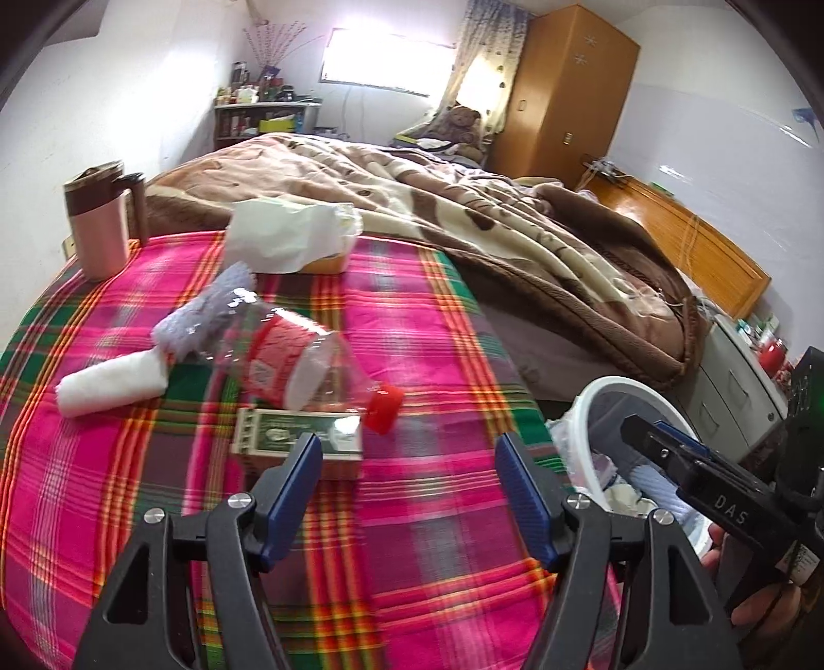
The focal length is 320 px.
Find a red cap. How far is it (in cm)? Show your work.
Position in the image: (383, 407)
Opposite edges: (372, 431), (393, 386)
Apparent size = sqrt((393 - 372)^2 + (431 - 386)^2) = 50 px
Real size ≈ 2.9 cm
Distance from the camera = focal length * real size / apparent size = 320 * 2.9 / 50 = 18.6 cm
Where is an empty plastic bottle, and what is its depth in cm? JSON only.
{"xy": [289, 355], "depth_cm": 16.8}
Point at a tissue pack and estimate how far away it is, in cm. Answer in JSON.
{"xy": [293, 235], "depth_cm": 28.5}
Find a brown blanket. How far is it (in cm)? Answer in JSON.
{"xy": [463, 206], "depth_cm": 70.2}
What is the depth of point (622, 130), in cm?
134.5
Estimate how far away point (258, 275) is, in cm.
30.0
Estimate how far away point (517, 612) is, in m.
0.132
